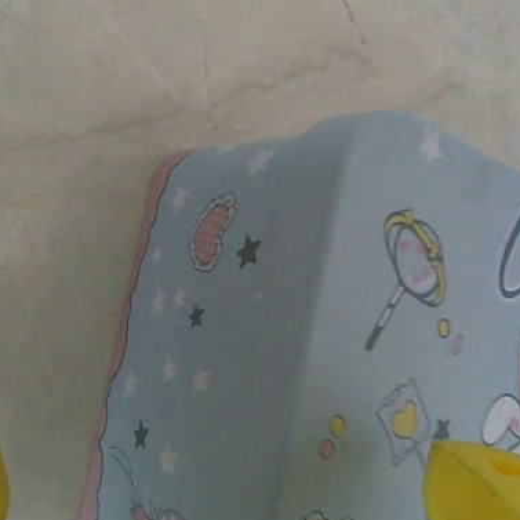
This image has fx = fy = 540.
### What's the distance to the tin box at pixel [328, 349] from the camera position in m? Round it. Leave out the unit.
0.08

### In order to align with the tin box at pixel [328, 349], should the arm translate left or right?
right

